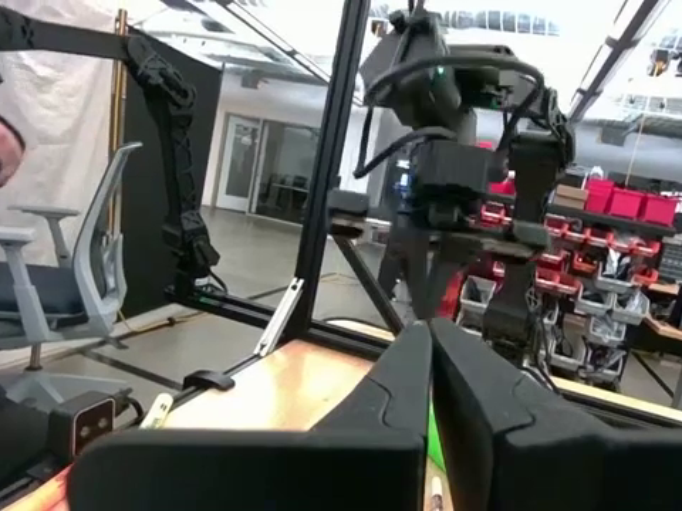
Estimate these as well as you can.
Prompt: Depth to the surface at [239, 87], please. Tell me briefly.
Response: Around 484 centimetres.

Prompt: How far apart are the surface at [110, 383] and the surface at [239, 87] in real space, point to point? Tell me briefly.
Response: ~356 centimetres

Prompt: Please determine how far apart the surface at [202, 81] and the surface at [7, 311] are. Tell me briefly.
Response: Best guess: 183 centimetres.

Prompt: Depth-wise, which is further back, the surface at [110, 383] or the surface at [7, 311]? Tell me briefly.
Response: My answer is the surface at [110, 383].

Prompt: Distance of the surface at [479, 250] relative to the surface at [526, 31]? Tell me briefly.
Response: It's about 379 centimetres.

